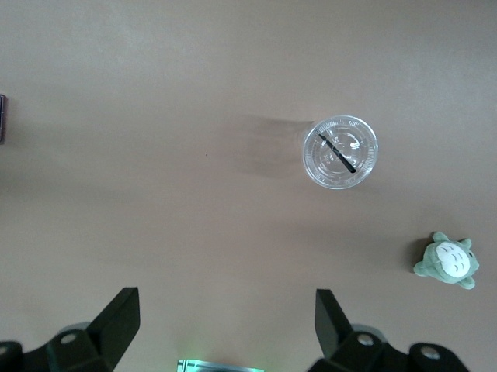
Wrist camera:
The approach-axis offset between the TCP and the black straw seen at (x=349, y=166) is 20.5 centimeters.
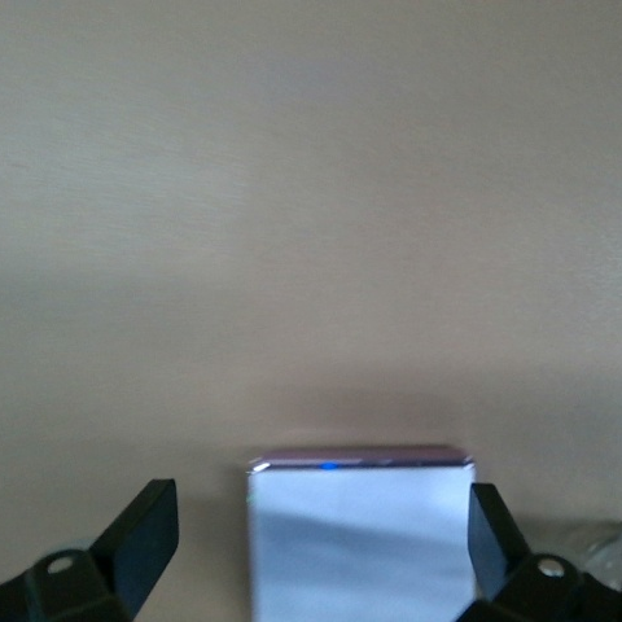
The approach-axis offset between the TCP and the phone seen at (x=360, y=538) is 1.0 centimeters.
